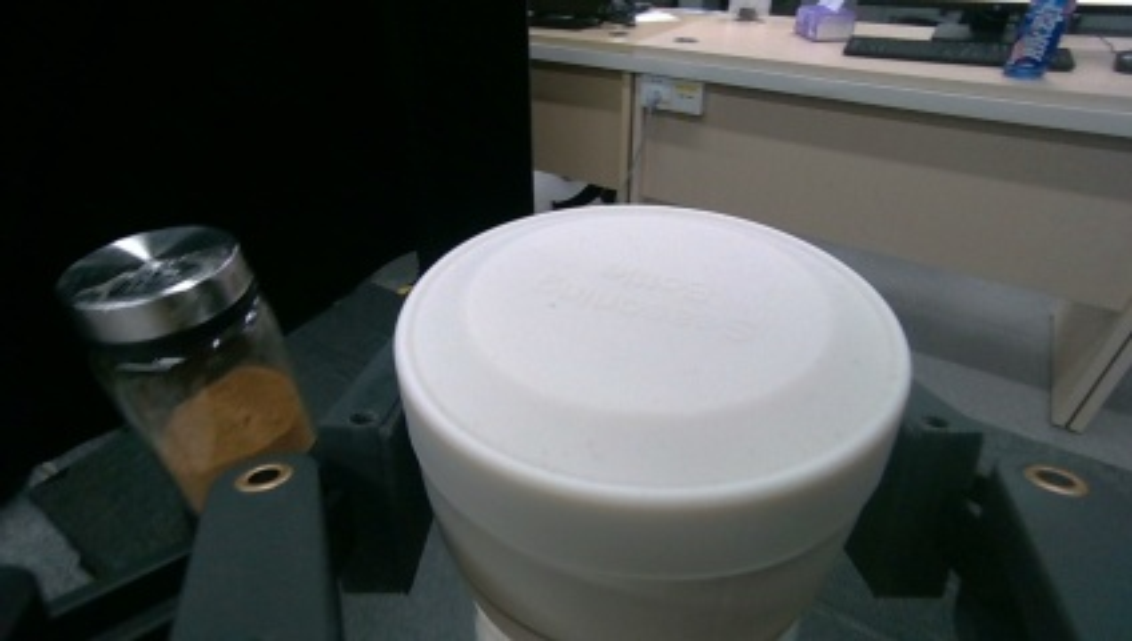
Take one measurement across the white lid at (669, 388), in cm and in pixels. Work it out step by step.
Real size ≈ 5.5 cm
Edges: (401, 388), (906, 388)
Size in pixels = 906 - 401 = 505 px
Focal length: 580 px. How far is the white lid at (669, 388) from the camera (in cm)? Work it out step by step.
Distance = focal length · real size / size in pixels = 580 · 5.5 / 505 = 6.3 cm
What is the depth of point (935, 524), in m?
0.074
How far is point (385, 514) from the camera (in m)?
0.077
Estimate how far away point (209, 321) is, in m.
0.170
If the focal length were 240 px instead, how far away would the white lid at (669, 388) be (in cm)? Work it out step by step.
Distance = focal length · real size / size in pixels = 240 · 5.5 / 505 = 2.6 cm
